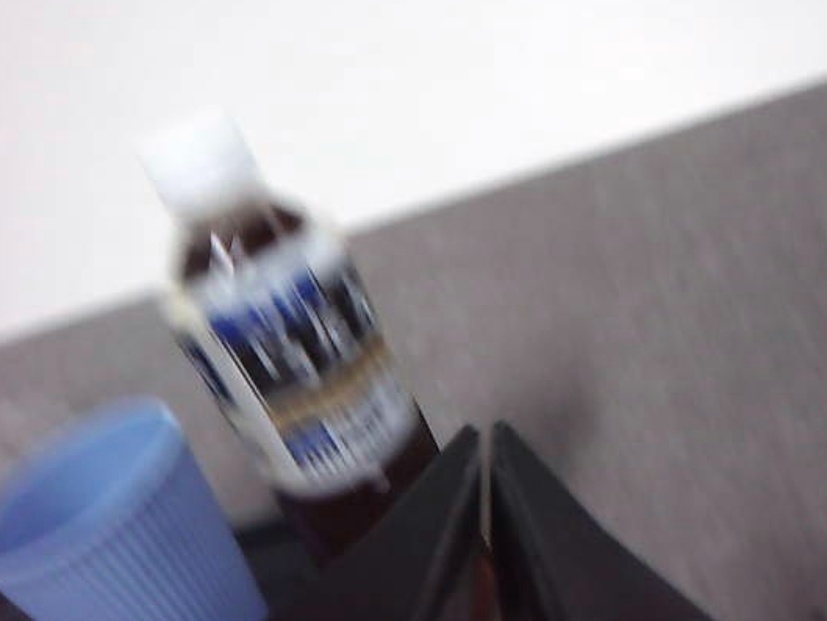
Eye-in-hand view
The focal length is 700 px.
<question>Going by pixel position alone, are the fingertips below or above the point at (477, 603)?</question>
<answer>above</answer>
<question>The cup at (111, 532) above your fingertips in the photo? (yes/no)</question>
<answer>no</answer>
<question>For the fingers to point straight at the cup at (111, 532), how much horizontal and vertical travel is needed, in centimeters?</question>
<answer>left by 12.8 centimeters and down by 9.7 centimeters</answer>
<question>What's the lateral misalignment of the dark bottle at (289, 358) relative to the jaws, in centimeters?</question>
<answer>left by 5.9 centimeters</answer>
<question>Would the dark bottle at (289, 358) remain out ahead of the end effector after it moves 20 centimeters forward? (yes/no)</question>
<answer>no</answer>
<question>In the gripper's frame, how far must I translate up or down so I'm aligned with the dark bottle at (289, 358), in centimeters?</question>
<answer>down by 2.9 centimeters</answer>
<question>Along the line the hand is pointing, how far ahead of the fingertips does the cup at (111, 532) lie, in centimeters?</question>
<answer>9.1 centimeters</answer>
